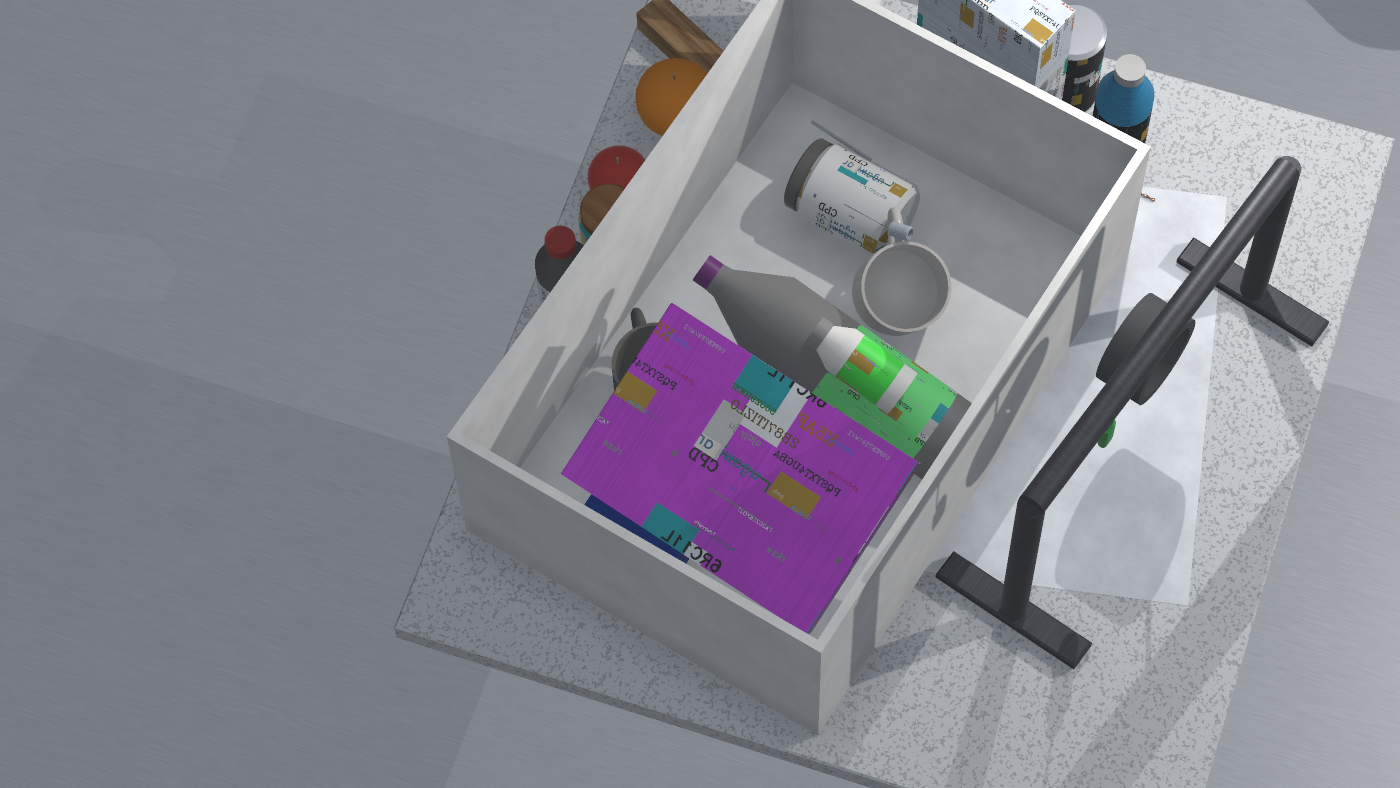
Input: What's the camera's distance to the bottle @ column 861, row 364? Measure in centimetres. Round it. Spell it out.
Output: Three hundred nineteen centimetres
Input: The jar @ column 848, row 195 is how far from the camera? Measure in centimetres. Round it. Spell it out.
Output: Three hundred thirty-seven centimetres
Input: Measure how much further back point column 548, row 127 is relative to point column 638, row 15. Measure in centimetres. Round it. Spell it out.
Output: Seventy centimetres
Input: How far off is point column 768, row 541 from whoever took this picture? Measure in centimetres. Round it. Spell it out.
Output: Three hundred seventeen centimetres
